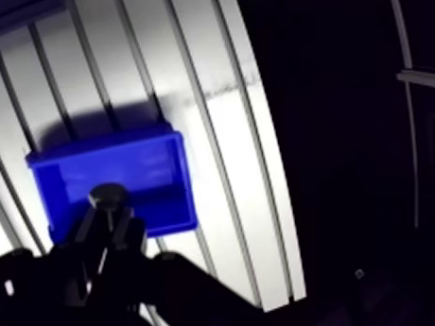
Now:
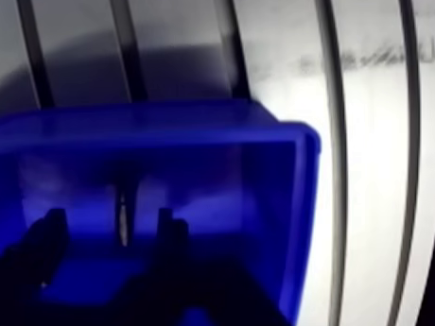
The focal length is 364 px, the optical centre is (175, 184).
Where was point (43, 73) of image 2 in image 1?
[70, 123]
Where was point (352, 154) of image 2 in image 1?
[218, 138]
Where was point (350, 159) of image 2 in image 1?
[218, 140]
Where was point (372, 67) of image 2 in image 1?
[220, 95]
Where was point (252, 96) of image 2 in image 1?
[166, 121]
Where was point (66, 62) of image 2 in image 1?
[80, 117]
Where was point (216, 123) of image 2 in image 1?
[147, 135]
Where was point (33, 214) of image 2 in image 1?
[70, 191]
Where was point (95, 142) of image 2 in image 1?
[108, 147]
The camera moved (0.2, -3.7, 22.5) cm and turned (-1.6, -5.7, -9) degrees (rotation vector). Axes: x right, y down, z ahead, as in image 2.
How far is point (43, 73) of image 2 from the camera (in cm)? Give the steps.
In image 1: (70, 123)
Lens distortion: too large to triangulate
Depth ≈ 18.0 cm
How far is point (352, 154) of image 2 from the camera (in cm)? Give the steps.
In image 1: (218, 138)
Lens distortion: too large to triangulate
Depth ≈ 18.2 cm
